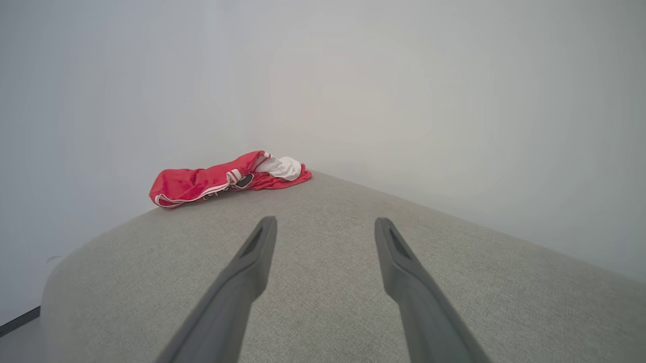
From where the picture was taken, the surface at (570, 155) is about 38.0 centimetres away.
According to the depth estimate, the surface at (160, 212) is 46.2 centimetres from the camera.
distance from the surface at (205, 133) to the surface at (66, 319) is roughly 70.5 centimetres
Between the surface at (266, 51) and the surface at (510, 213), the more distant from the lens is the surface at (266, 51).
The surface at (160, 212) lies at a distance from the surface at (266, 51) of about 50.5 centimetres.
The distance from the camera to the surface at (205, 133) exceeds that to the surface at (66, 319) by 61.2 centimetres.
